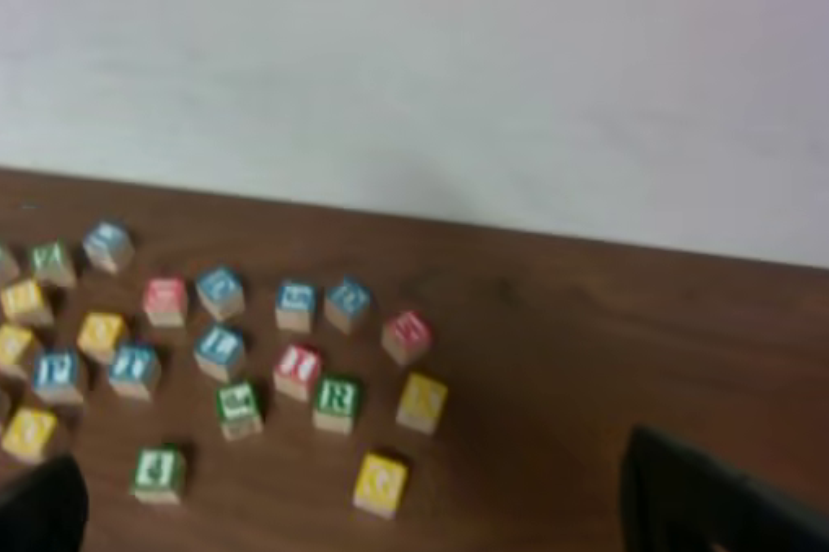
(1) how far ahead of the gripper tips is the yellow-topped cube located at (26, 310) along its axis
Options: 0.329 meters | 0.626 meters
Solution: 0.329 meters
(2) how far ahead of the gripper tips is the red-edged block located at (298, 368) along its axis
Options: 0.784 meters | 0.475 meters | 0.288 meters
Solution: 0.288 meters
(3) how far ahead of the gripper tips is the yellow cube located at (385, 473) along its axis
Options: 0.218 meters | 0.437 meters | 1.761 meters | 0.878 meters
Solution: 0.218 meters
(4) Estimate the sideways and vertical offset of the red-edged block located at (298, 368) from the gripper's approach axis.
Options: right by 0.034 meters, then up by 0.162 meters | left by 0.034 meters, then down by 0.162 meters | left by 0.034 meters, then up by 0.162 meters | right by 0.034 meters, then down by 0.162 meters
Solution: left by 0.034 meters, then down by 0.162 meters
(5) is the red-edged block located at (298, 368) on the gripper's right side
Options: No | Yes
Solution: No
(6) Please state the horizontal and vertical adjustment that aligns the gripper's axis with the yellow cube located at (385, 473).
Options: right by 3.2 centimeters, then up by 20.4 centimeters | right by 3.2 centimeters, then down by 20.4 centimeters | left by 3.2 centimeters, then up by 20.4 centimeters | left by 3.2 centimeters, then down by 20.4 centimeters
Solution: right by 3.2 centimeters, then down by 20.4 centimeters
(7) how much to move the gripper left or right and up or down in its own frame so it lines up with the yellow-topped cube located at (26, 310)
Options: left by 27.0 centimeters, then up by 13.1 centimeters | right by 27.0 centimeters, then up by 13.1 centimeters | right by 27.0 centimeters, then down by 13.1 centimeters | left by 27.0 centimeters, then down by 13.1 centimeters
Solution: left by 27.0 centimeters, then down by 13.1 centimeters
